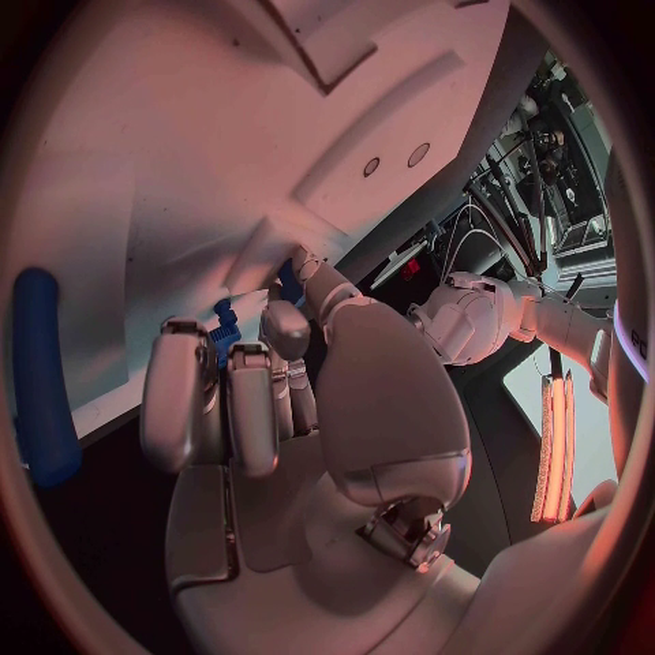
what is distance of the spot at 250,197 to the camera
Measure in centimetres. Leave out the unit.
7.1
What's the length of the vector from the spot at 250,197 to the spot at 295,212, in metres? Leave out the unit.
0.035
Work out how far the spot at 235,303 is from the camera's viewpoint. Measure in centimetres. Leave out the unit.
14.6
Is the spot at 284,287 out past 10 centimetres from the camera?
Yes.
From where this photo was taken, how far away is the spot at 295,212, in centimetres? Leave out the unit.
10.0
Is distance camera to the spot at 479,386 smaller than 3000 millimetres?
Yes.
